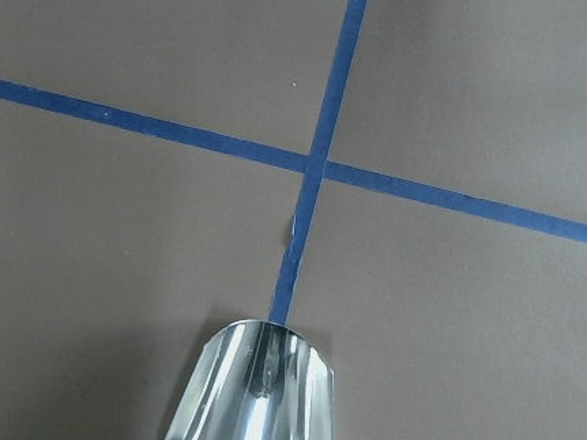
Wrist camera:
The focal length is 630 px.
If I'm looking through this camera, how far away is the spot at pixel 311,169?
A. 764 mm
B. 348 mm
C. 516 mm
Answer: B. 348 mm
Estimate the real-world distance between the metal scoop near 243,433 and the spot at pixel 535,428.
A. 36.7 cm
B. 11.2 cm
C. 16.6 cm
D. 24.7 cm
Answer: C. 16.6 cm
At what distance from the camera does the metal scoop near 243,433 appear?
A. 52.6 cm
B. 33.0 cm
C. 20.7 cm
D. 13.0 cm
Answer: B. 33.0 cm
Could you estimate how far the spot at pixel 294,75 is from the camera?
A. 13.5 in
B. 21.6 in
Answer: A. 13.5 in
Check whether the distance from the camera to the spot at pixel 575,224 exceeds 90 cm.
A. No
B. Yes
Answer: A. No
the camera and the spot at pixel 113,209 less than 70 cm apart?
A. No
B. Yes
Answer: B. Yes
